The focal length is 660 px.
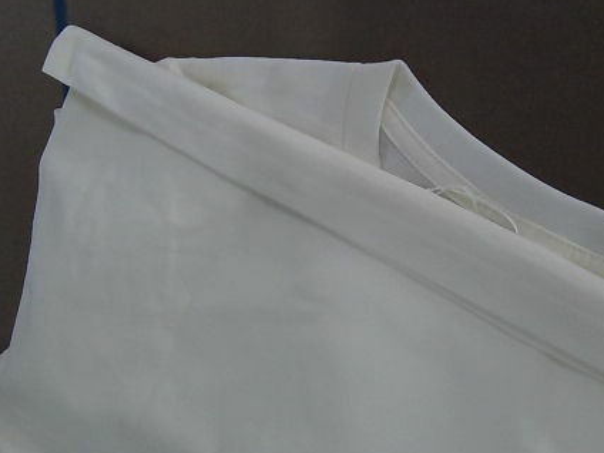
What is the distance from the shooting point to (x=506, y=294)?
28.0 centimetres

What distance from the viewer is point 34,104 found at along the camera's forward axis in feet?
1.350

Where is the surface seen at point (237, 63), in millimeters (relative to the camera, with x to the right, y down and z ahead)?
(-33, -84, 345)

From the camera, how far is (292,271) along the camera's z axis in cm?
33.1

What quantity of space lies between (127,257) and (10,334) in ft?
0.371

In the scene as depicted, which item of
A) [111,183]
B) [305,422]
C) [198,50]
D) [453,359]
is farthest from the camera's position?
[111,183]

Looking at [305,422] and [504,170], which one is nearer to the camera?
[504,170]

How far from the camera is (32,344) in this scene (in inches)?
16.33

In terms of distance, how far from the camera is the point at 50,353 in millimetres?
408

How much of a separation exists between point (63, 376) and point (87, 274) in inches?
2.56

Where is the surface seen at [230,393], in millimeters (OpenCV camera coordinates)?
(-38, 89, 351)

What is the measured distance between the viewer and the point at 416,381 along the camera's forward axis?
1.000ft

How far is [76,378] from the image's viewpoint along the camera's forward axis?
0.398 metres

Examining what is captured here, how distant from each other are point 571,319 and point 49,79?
323 mm

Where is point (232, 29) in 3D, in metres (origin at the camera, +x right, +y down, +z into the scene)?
(-0.036, -0.103, 0.347)

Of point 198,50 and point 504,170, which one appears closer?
point 504,170

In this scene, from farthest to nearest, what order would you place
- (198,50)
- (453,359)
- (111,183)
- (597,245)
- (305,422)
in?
(111,183), (198,50), (305,422), (453,359), (597,245)

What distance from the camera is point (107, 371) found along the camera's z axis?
388mm

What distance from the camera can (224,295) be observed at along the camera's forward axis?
1.152 feet

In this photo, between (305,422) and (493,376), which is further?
(305,422)

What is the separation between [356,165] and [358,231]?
3.1 centimetres

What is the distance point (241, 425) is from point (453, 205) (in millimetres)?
162

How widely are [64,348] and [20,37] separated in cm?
19.1
